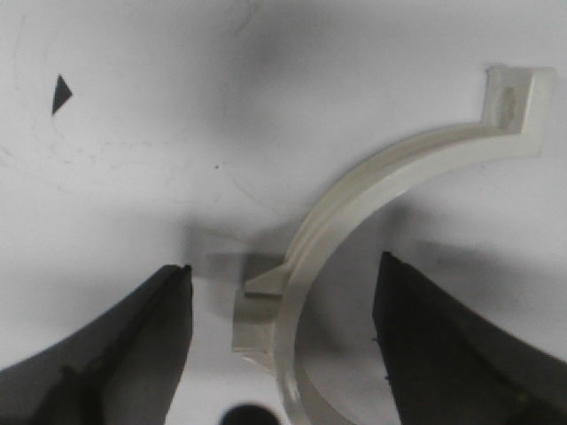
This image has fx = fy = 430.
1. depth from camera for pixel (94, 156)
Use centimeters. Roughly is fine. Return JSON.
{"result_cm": 12}
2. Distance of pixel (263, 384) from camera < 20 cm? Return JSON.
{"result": true}
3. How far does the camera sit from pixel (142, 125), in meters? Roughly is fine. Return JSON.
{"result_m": 0.12}
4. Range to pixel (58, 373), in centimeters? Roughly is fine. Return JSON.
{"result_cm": 7}
